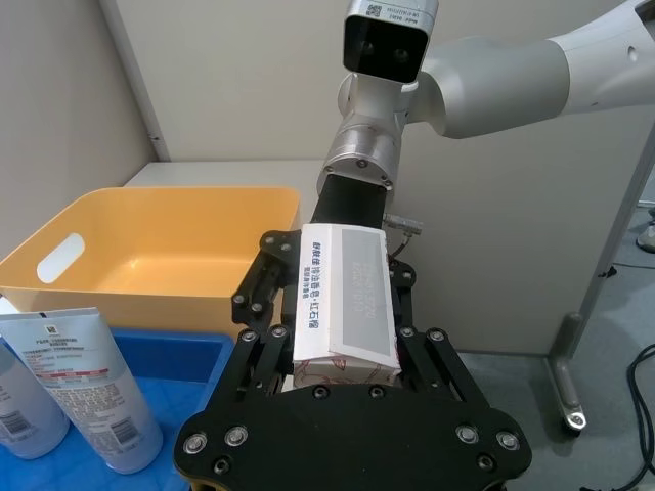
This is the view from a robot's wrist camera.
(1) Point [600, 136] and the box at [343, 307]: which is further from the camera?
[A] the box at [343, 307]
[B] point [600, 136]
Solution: [B] point [600, 136]
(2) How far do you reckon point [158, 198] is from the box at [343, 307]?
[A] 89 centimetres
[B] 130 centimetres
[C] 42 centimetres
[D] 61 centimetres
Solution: [C] 42 centimetres
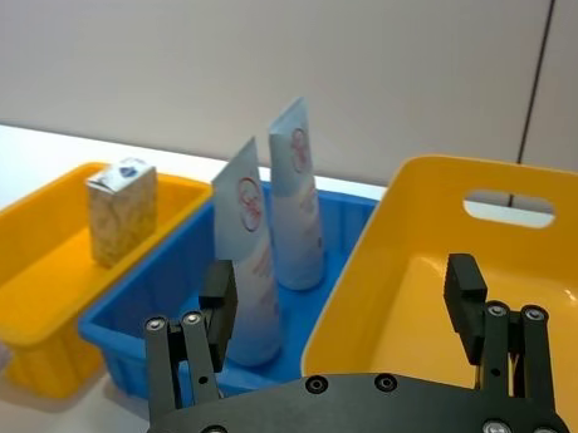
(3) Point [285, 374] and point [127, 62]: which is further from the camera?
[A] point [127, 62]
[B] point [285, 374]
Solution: [A] point [127, 62]
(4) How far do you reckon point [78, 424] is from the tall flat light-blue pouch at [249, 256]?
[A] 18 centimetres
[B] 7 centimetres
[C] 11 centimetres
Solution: [A] 18 centimetres
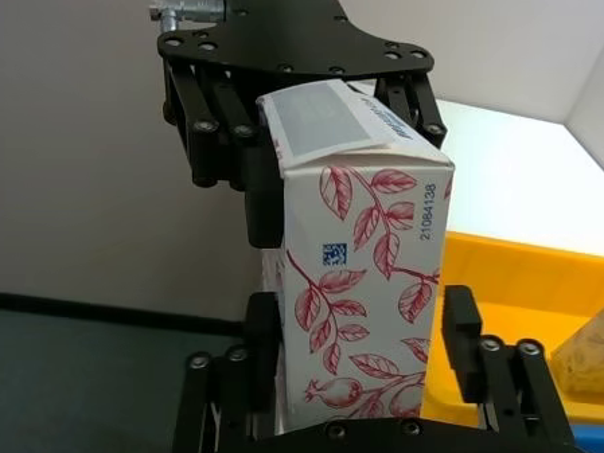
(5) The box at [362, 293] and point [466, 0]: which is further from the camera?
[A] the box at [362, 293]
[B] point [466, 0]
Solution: [B] point [466, 0]
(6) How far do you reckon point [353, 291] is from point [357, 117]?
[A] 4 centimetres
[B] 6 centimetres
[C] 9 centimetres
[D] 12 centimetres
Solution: [A] 4 centimetres
